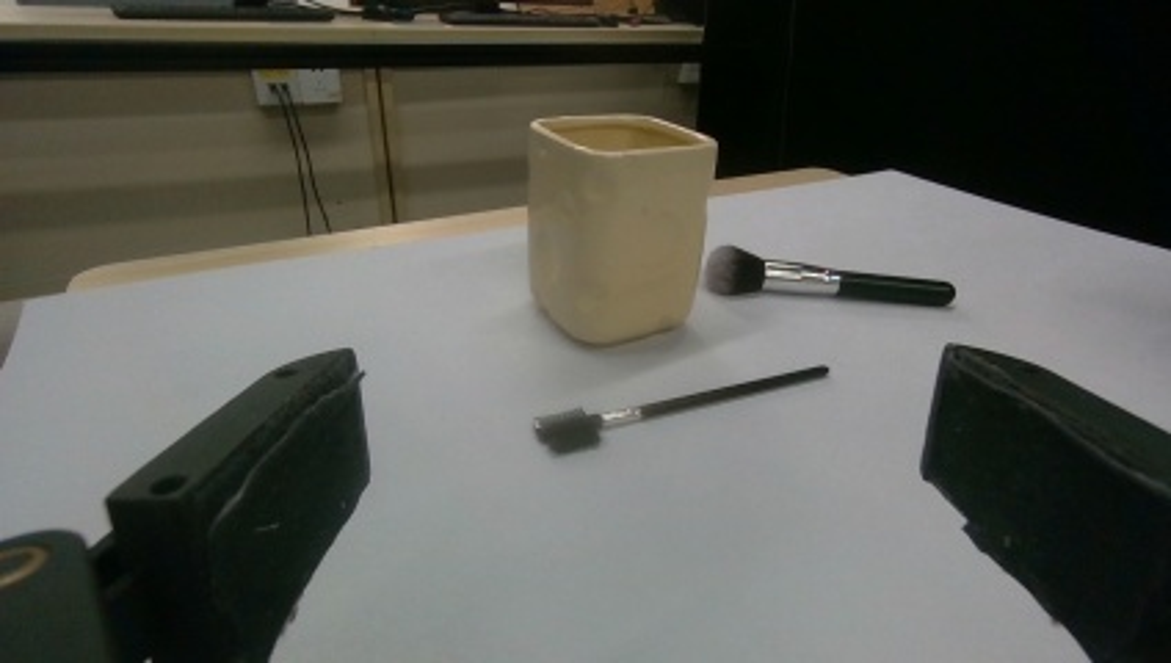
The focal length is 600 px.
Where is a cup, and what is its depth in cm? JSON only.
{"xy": [620, 167], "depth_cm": 27.8}
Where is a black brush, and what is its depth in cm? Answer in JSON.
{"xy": [567, 432], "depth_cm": 26.9}
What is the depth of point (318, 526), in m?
0.076
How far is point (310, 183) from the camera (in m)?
1.384
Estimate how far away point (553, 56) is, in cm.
116.7
